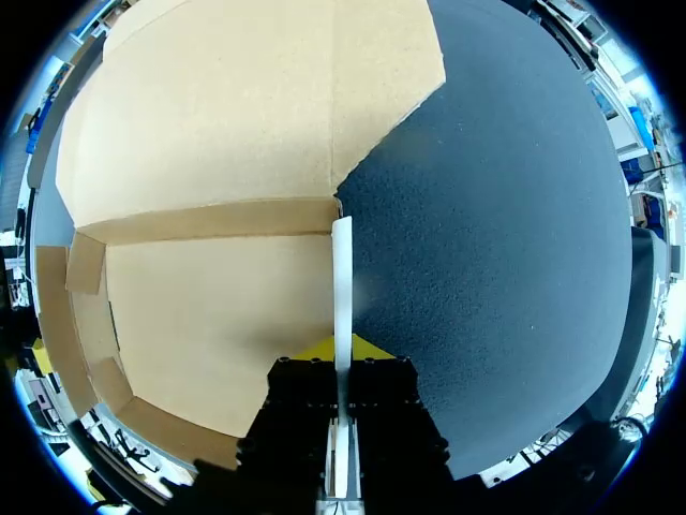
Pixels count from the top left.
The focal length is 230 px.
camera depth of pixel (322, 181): 10.3 centimeters
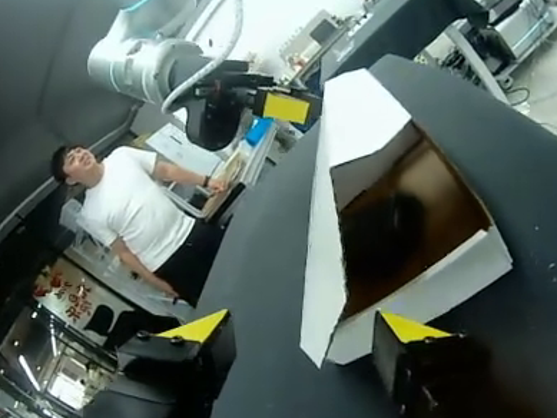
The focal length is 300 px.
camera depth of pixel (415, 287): 14.3 centimeters
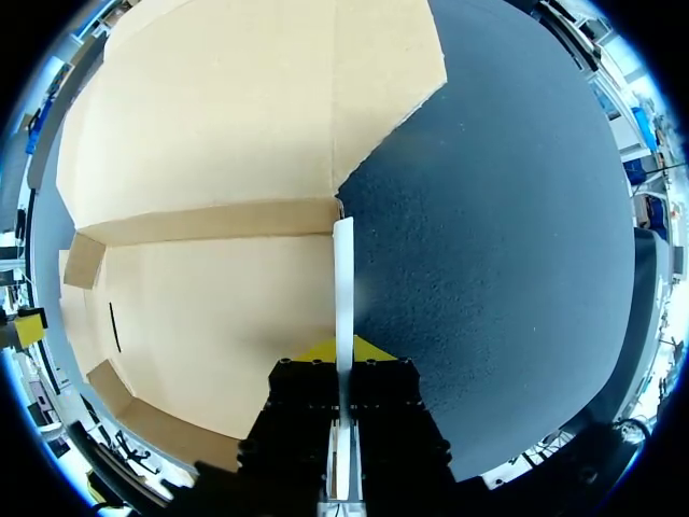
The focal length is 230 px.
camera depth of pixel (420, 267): 10.9 centimeters
